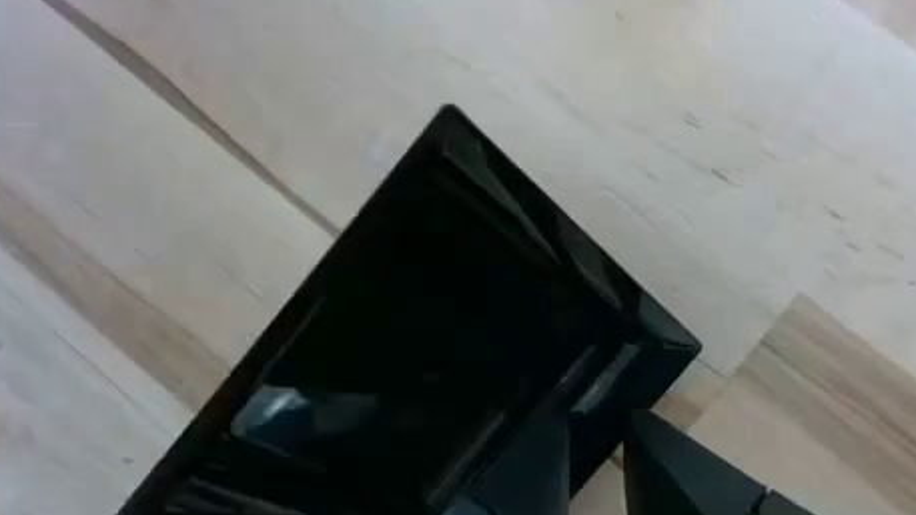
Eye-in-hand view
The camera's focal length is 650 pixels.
(1) lateral delta fingertips to the square black mini plate at (464, 323)
a) 2.4 cm right
b) 2.4 cm left
Solution: b) 2.4 cm left
(2) For the hand to aim right at the square black mini plate at (464, 323), up or down according to its camera?
a) up
b) down
Solution: a) up
